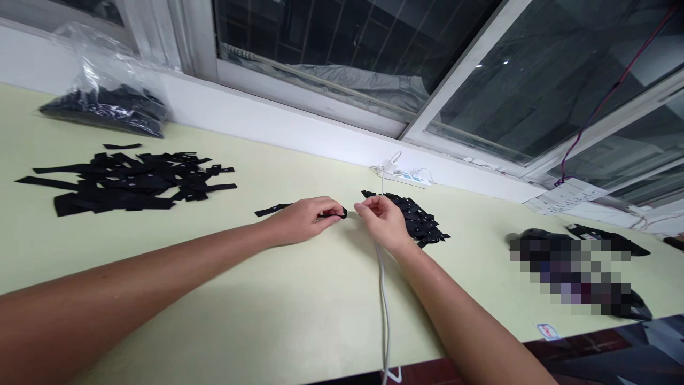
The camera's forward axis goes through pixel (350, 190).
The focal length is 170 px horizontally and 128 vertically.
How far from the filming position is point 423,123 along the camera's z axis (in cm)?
61.5

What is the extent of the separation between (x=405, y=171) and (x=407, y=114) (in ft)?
1.117

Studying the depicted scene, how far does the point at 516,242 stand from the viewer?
487 millimetres

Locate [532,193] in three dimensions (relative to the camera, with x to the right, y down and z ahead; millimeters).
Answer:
(1029, 23, 970)

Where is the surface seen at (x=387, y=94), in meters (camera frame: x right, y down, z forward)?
(0.155, -0.556, 0.744)

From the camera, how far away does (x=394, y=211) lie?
0.947ft

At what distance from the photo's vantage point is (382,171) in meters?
0.618

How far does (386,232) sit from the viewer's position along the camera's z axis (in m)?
0.263

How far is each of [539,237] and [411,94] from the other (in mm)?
797

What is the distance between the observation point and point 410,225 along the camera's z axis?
0.407 m

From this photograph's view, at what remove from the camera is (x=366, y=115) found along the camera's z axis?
61.6 centimetres

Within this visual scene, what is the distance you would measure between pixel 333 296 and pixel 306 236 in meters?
0.112

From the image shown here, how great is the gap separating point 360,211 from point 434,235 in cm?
24.2

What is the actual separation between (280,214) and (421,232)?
32.2cm

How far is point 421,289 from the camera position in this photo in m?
0.239

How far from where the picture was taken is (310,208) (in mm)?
260

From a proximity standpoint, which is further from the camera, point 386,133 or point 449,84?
point 386,133

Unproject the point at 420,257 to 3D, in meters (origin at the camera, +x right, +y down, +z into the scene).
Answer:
(0.100, 0.128, 0.248)

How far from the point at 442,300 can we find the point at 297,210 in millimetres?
250
